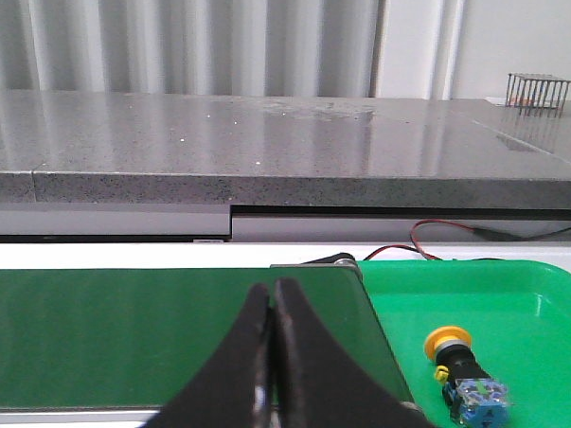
The sideways direction that takes the gripper away from the green belt at (139, 337) is right.
To be horizontally centred in the photo, the button at (465, 372) would need to move left.
